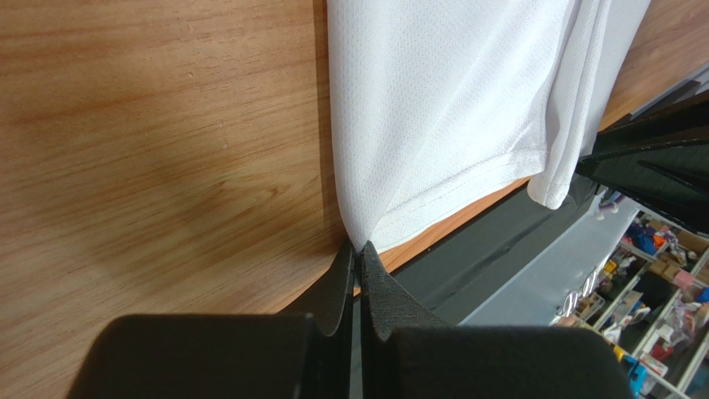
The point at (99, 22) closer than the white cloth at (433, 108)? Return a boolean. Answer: True
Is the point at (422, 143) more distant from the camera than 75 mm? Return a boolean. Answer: True
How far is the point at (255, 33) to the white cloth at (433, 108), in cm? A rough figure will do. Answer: 7 cm.
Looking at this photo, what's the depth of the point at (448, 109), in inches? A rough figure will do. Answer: 6 in.
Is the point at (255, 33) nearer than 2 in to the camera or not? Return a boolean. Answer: False
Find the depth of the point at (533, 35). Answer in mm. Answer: 156 mm.
